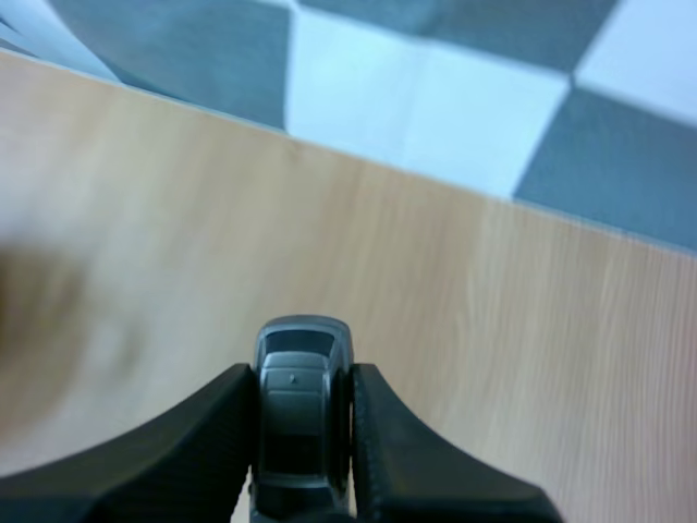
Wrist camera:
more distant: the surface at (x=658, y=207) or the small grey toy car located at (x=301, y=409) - The surface at (x=658, y=207)
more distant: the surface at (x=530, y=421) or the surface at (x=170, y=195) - The surface at (x=170, y=195)
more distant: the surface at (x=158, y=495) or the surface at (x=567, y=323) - The surface at (x=567, y=323)
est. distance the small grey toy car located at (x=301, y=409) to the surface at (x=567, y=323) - 0.207 m
